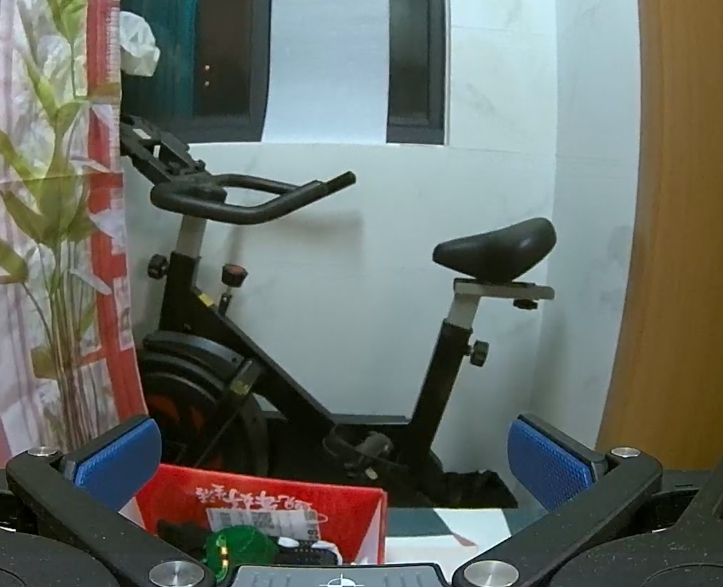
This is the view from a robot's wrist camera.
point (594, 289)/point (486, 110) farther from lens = Point (486, 110).
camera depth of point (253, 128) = 139 centimeters.
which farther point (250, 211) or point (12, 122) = Point (250, 211).
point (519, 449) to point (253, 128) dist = 140 centimeters.
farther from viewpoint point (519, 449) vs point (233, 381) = Point (233, 381).
